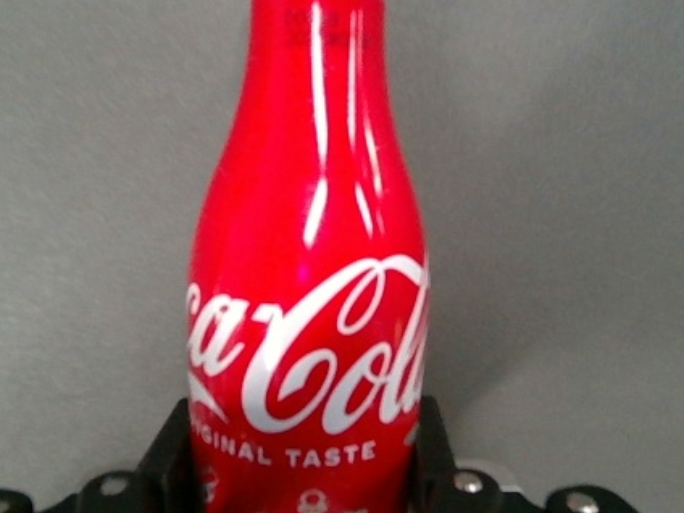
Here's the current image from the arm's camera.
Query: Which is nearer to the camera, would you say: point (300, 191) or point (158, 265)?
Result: point (300, 191)
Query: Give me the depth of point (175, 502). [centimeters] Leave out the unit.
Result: 12.2
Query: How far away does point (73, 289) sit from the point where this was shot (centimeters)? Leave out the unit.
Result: 15.6
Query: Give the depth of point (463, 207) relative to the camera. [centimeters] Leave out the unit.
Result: 16.0
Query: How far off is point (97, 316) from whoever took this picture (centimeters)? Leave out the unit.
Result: 15.8
